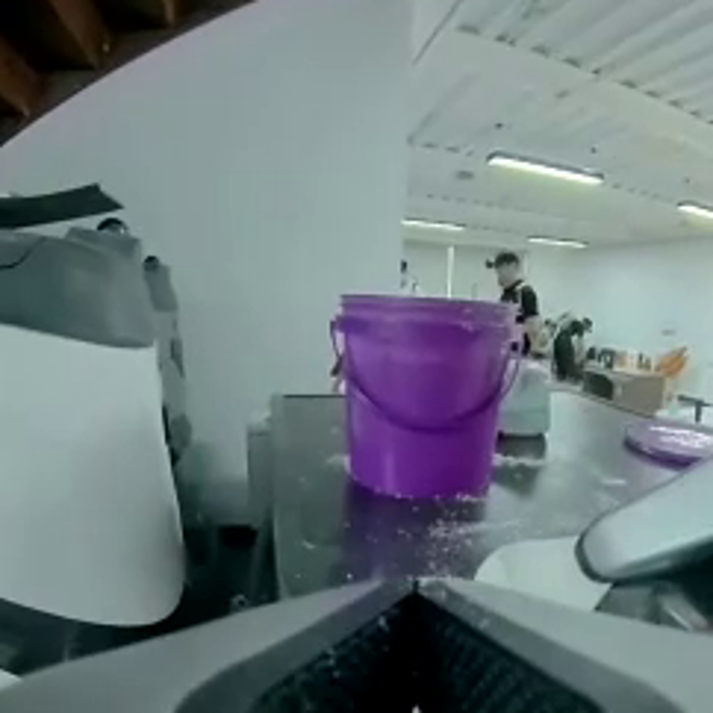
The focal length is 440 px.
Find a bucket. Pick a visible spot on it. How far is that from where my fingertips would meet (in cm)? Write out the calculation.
Where the fingertips would meet: pixel (434, 562), depth ≈ 11.0 cm
Bucket: pixel (431, 369), depth ≈ 33.4 cm
Ahead = object depth − fingertip depth = 33.4 − 11.0 = 22.4 cm
Right of the fingertips ≈ 1.3 cm
Down from the fingertips ≈ -4.5 cm
Distance = √(ahead² + right² + down²) = √(22.4² + 1.3² + (-4.5)²) = 22.9 cm
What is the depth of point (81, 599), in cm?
30.8
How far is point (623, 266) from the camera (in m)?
5.06
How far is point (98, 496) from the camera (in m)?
0.33
